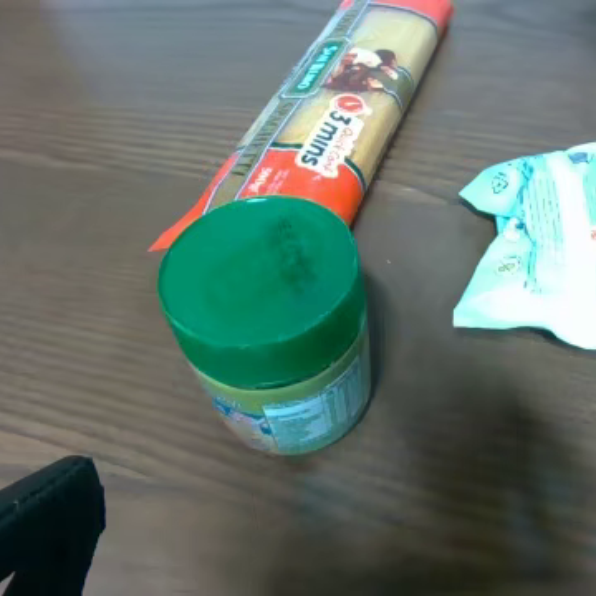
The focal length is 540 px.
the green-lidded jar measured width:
5.9 cm
